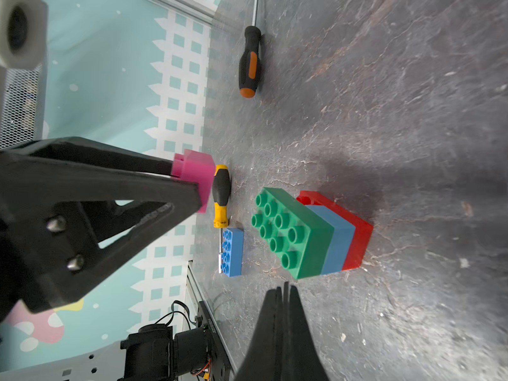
Query: In the unaltered camera image, is the long red studded plastic brick located at [356, 259] to the right or left of the gripper?
Result: right
Query: Asked to hand over the right-hand one of the two as seen in the picture, which would you give, the short blue brick located at [233, 234] or the long red studded plastic brick located at [356, 259]?
Result: the long red studded plastic brick
Query: Sorting items by how far they are from the camera, farthest first, does the long red studded plastic brick located at [356, 259] come after the short blue brick located at [233, 234]?
Result: yes
